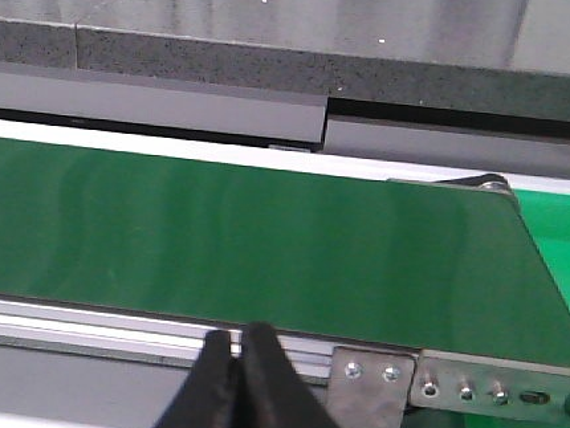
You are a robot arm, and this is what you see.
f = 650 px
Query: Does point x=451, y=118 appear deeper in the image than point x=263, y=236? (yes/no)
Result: yes
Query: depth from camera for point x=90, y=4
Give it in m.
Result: 0.601 metres
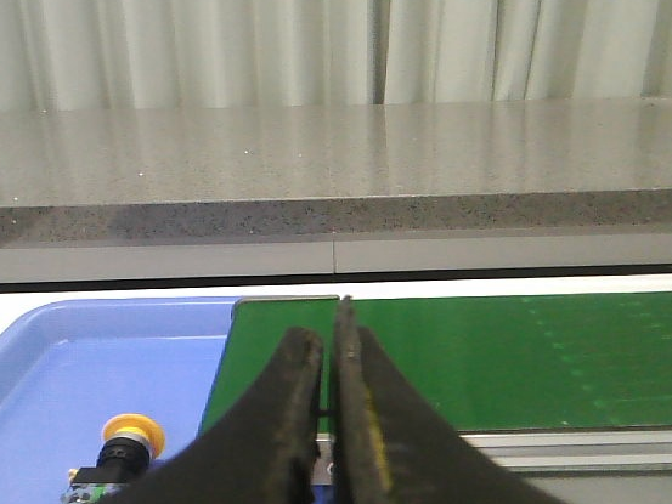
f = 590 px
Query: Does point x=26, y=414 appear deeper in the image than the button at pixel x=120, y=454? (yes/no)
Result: yes
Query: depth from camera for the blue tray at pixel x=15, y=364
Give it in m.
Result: 0.475 metres
